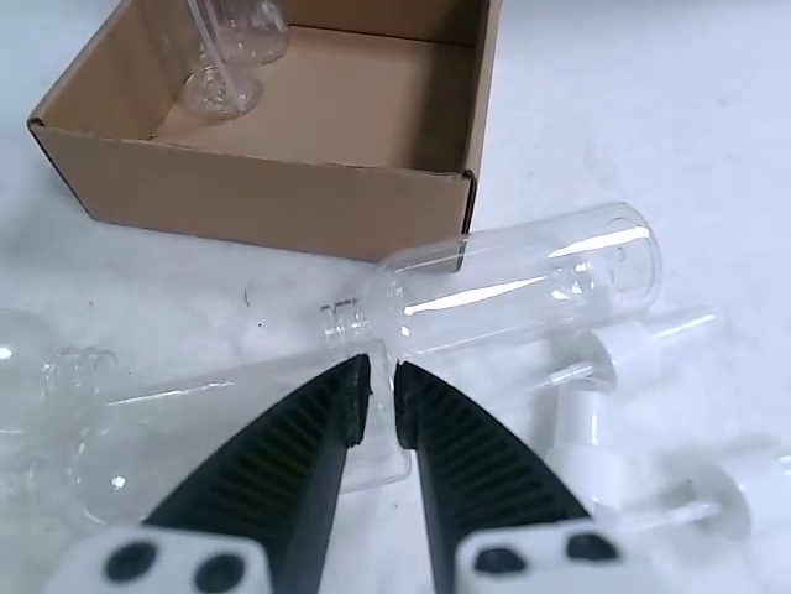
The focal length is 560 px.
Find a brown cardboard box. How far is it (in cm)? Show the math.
Position in the image: (325, 197)
Opposite edges: (30, 129), (482, 129)
Size in pixels = 482 - 30 = 452 px
Actual size: about 14.9 cm
Depth = focal length * actual size / size in pixels = 560 * 14.9 / 452 = 18.5 cm
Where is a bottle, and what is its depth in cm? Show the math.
Position in the image: (583, 269)
Opposite edges: (322, 324), (658, 253)
Size in pixels = sqrt((658 - 322)^2 + (324 - 253)^2) = 343 px
Actual size: about 13.8 cm
Depth = focal length * actual size / size in pixels = 560 * 13.8 / 343 = 22.5 cm
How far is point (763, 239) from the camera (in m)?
0.234
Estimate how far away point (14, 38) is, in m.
0.288
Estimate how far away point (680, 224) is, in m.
0.236
